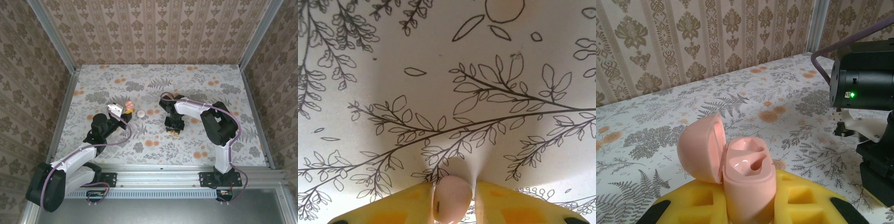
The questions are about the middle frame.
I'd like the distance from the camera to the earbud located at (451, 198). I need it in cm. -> Approximately 8.1 centimetres
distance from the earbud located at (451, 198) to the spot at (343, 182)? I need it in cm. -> Approximately 4.1 centimetres
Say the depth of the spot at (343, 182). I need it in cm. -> Approximately 9.1 centimetres
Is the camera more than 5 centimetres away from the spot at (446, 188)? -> Yes
